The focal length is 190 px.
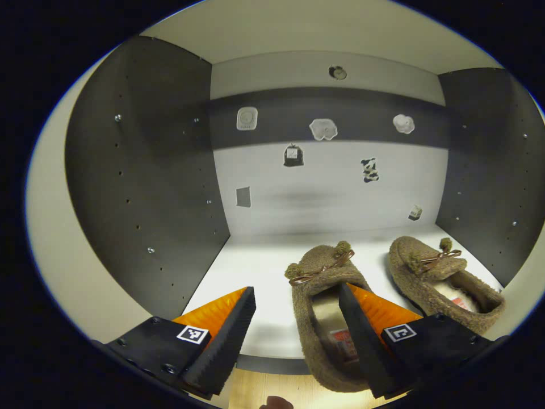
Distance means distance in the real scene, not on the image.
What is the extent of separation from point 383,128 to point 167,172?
348 mm

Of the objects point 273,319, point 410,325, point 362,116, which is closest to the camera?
point 410,325

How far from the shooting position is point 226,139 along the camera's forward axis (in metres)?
0.305

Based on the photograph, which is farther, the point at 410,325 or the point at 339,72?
the point at 339,72

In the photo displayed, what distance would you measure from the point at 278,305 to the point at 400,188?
328 millimetres

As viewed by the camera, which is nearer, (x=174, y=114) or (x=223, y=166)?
(x=174, y=114)

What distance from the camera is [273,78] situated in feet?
0.793

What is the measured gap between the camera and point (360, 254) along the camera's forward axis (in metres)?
0.284

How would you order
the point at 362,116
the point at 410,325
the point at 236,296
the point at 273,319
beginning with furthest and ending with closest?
1. the point at 362,116
2. the point at 273,319
3. the point at 236,296
4. the point at 410,325

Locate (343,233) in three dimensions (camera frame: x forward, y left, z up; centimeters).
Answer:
(36.0, -15.0, -7.1)

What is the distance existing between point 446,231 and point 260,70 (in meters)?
0.556

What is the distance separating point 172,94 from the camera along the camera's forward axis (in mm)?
171

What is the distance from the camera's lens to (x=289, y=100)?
0.260 m

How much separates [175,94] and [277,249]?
1.107 feet

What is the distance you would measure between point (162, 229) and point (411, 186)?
0.435 meters

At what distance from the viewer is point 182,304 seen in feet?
0.611

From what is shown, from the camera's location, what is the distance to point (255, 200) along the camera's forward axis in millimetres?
355

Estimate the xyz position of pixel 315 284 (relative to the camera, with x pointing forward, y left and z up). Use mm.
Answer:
(140, -36, -79)

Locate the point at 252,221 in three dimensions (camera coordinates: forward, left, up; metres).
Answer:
(0.379, 0.042, -0.041)

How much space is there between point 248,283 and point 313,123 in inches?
12.02

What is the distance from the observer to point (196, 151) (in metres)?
0.261

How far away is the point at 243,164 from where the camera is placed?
1.061 ft

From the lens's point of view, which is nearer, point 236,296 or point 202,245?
point 236,296
